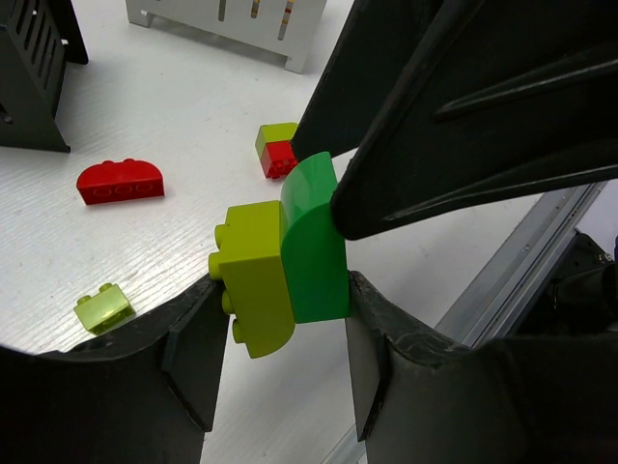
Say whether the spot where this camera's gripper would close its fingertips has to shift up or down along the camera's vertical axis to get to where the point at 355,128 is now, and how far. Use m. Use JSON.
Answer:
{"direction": "up", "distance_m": 0.060}

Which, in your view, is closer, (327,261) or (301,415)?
(327,261)

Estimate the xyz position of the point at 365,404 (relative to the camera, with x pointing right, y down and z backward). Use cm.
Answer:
(1.6, 4.3, -9.6)

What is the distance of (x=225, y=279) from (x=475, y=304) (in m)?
0.339

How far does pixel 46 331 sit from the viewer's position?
0.903 feet

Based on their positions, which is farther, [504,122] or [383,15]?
[383,15]

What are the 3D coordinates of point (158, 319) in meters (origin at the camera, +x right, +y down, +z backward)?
(-0.035, 0.020, -0.092)

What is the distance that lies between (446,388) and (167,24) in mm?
464

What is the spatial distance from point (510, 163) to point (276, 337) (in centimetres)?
9.1

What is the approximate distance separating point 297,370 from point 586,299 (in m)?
0.288

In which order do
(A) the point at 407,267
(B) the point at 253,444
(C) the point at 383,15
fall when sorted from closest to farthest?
(C) the point at 383,15 → (B) the point at 253,444 → (A) the point at 407,267

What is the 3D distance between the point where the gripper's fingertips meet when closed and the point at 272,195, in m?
0.224

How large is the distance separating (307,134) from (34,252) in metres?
0.258

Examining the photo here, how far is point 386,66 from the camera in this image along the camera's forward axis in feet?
0.464

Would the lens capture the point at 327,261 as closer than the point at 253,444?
Yes

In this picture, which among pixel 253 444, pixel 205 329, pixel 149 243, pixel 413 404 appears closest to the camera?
pixel 413 404

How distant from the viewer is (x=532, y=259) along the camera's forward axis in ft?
1.395

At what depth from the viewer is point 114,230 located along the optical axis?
0.314m

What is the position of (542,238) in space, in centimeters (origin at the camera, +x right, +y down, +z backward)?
(28.2, 0.3, -44.1)

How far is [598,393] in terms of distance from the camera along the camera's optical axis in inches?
1.21

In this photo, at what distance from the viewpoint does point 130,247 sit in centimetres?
31.3

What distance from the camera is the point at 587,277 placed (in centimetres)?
37.0

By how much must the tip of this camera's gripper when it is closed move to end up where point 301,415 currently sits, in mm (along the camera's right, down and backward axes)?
(5, 127, -153)

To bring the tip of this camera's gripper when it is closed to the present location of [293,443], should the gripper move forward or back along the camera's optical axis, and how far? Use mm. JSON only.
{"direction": "forward", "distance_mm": 144}

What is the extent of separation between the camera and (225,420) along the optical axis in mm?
287

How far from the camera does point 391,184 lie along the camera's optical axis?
0.091 meters

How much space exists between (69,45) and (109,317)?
0.257m
